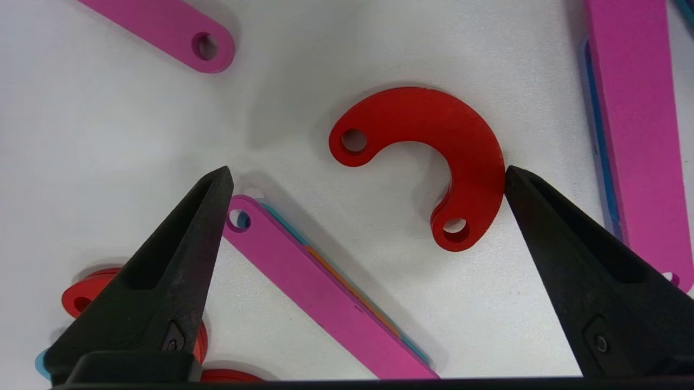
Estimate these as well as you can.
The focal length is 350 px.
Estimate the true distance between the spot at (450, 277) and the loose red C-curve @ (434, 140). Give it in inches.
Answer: 2.4 in.
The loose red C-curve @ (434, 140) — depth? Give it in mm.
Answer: 126 mm.
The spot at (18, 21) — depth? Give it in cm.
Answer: 12.8 cm.
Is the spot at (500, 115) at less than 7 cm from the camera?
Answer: No.
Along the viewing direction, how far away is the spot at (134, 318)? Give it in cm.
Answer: 6.7 cm.
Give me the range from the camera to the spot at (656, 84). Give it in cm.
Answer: 10.8 cm.
